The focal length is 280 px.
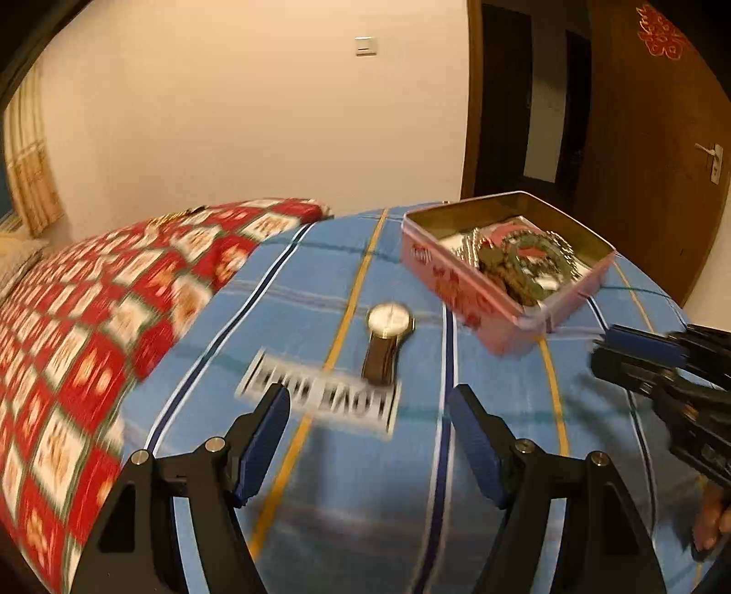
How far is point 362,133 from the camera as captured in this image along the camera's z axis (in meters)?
1.09

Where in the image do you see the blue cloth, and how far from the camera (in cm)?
(503,389), 16.9 cm

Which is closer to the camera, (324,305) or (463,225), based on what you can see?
(324,305)

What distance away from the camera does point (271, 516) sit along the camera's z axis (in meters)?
0.11

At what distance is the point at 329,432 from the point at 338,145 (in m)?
1.31

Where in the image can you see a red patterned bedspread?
(92, 320)

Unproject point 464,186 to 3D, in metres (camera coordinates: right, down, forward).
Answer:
(0.473, -0.635, 1.229)

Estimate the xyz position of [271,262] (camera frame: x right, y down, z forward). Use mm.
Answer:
(-94, -51, 259)

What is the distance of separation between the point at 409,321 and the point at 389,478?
0.374ft

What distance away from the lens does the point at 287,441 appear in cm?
14.2

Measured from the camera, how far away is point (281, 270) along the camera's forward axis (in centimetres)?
25.2

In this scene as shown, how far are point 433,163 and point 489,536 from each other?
4.493ft

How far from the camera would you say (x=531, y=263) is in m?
0.25

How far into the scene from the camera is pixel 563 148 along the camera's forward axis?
6.977ft

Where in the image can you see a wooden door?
(663, 151)

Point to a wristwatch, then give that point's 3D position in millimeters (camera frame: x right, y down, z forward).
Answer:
[386, 341], at (12, 18, 189)

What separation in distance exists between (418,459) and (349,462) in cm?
3.8

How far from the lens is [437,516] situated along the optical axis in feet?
0.36

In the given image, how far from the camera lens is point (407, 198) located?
130.6cm

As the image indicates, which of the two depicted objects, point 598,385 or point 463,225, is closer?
point 598,385
